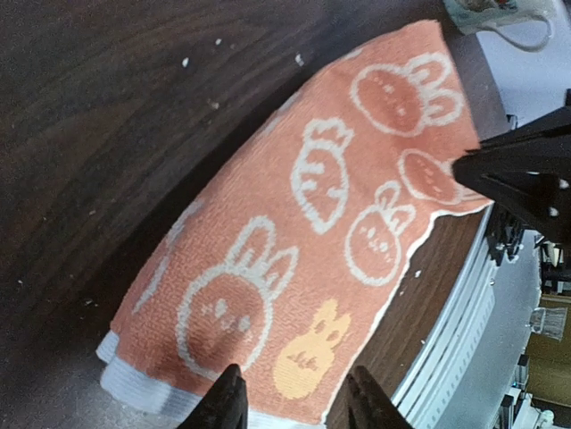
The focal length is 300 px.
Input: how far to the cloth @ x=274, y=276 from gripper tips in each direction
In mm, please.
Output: 10 millimeters to the left; 13 millimeters up; 44 millimeters forward
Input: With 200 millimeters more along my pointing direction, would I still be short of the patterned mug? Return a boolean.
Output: true
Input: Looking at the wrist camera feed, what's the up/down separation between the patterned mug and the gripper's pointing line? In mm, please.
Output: 212 millimeters up
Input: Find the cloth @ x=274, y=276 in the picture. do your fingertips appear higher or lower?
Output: lower
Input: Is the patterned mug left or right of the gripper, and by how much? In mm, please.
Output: 219 millimeters to the right
